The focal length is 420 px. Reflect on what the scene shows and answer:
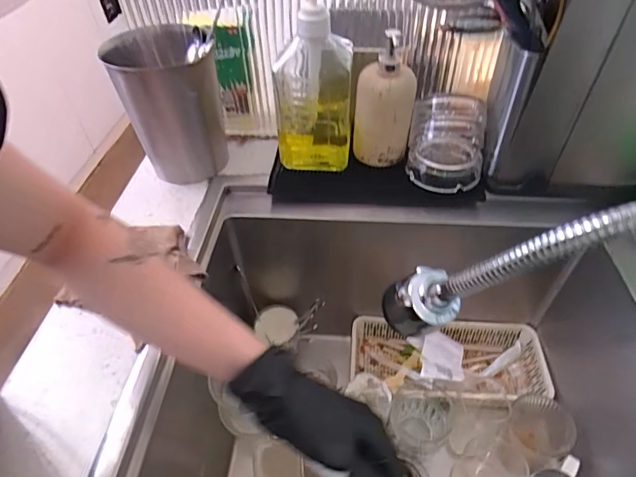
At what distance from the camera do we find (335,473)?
296 millimetres

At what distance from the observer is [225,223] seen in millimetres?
588

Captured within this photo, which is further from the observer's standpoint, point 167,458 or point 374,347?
point 374,347

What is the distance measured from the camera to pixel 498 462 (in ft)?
1.992

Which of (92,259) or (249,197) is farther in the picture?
(249,197)

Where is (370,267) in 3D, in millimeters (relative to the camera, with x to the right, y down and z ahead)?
(82, 45, 654)

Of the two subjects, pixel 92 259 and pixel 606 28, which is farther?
pixel 606 28

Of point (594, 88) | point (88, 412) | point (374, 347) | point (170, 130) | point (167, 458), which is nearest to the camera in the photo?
point (88, 412)

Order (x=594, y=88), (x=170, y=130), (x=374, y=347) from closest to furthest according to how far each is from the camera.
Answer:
1. (x=594, y=88)
2. (x=170, y=130)
3. (x=374, y=347)

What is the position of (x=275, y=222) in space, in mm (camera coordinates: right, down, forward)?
(-59, -23, 589)

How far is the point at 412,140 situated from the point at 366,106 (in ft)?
0.267

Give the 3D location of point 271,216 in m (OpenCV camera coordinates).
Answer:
(-0.064, -0.030, 0.585)

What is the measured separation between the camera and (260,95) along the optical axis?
66.6 centimetres

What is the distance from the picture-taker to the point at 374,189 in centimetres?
60.0

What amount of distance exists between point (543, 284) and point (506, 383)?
177 millimetres

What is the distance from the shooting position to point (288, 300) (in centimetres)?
72.7

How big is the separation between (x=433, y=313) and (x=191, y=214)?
1.245 ft

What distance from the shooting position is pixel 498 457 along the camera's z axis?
23.54 inches

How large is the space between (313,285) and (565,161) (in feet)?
1.315

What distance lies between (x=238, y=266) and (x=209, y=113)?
0.733 ft

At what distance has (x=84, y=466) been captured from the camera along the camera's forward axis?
13.98 inches

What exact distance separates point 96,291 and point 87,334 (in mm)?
144

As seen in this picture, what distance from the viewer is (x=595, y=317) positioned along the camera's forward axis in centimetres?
67.3
